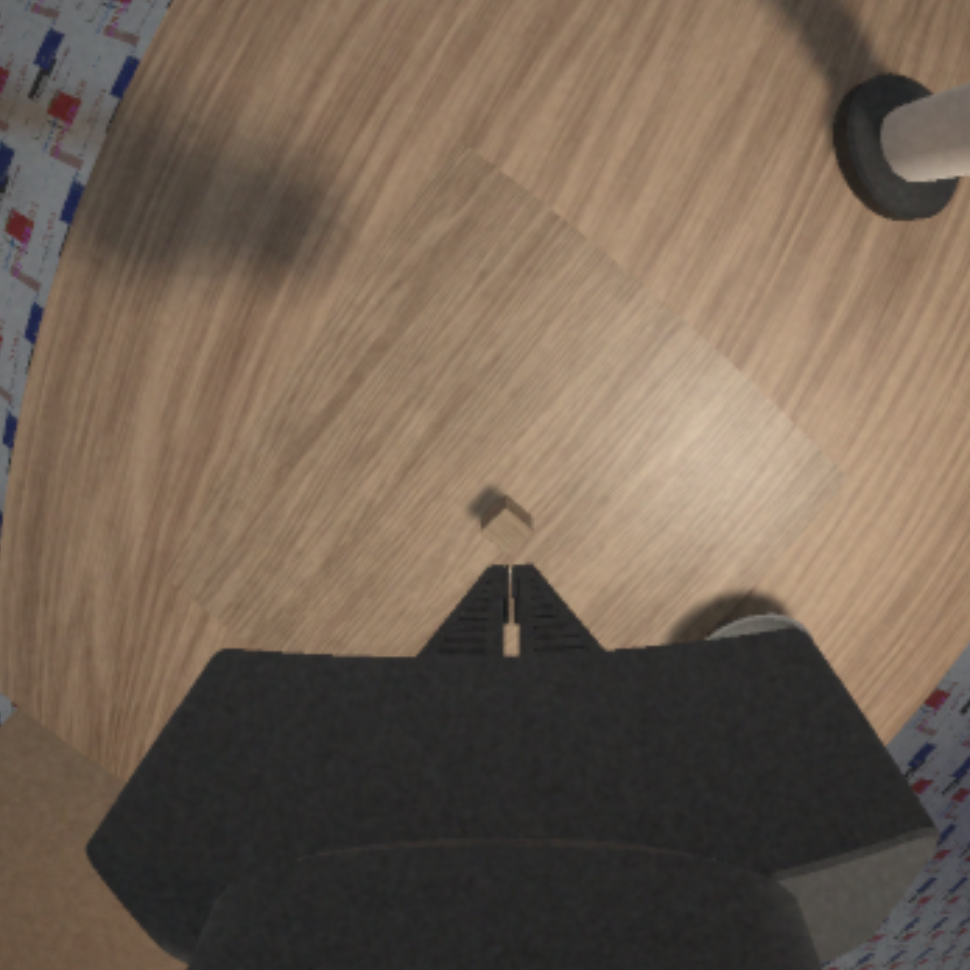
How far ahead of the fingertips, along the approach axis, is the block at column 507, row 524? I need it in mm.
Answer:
~169 mm
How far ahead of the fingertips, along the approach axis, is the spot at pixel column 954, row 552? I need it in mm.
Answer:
~187 mm
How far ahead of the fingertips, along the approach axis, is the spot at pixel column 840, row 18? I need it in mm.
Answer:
~198 mm
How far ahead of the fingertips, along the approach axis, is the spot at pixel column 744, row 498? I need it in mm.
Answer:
~189 mm
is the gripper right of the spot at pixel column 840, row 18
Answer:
nope
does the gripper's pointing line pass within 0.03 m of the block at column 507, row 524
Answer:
nope
